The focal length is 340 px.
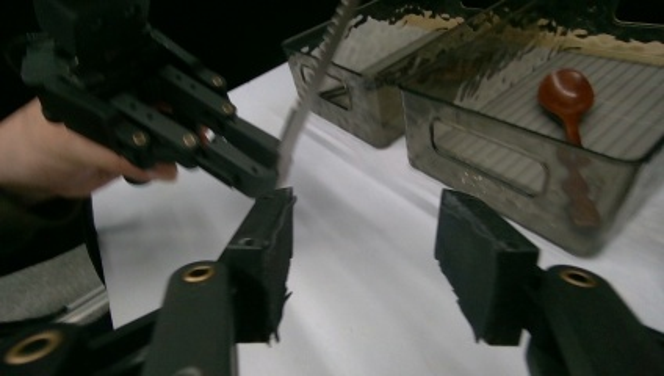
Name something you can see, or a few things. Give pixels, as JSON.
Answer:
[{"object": "knife", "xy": [310, 82]}]

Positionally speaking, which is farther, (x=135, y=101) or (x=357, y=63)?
(x=357, y=63)

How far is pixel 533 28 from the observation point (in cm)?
32.7

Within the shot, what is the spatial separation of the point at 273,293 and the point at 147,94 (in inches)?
6.75

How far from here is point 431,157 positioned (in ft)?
0.861

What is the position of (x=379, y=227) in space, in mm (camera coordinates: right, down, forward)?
(36, 30, 255)

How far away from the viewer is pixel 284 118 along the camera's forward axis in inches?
16.28

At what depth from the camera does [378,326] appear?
7.95 inches

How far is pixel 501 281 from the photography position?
72mm

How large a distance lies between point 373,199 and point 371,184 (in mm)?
19

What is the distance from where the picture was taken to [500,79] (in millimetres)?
330

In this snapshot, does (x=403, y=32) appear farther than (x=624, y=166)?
Yes

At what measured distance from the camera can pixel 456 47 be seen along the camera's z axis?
303mm

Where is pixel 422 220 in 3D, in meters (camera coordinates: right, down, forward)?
(0.066, 0.024, 0.250)

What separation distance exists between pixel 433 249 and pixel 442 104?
0.096m

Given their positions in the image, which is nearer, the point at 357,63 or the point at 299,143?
the point at 299,143

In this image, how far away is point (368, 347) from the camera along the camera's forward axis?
195 mm

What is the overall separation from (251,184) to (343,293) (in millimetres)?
100
